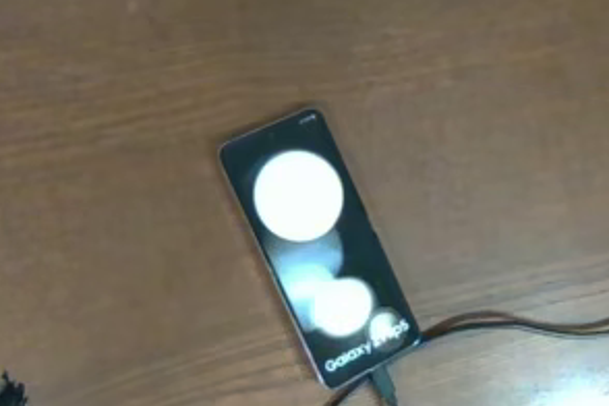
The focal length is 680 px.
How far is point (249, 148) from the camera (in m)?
0.412
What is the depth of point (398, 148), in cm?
44.8
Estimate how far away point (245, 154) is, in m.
0.411
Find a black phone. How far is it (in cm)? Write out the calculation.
Position in the image: (286, 168)
Edge pixels: (266, 126), (374, 366)
Size in pixels = √((374 − 266)² + (366 − 126)²) = 263 px
True size ≈ 16.4 cm
Depth = focal length × true size ÷ size in pixels = 680 × 16.4 ÷ 263 = 42.4 cm
